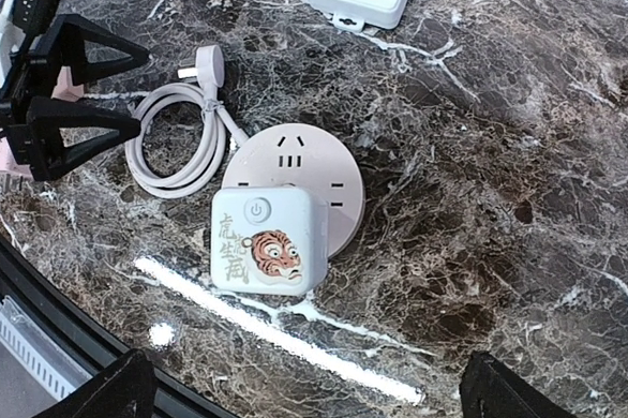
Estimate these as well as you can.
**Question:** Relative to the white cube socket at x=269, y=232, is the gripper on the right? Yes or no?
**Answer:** yes

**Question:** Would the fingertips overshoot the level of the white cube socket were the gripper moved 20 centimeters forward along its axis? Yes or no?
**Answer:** yes

